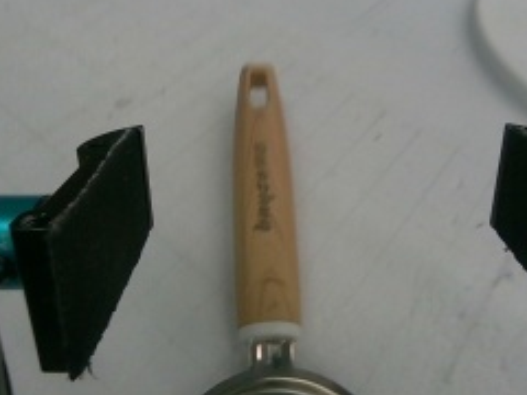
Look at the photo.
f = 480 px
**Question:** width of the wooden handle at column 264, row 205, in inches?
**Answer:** Approximately 0.8 inches.

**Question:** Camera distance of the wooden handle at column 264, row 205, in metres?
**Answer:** Approximately 0.174 metres.

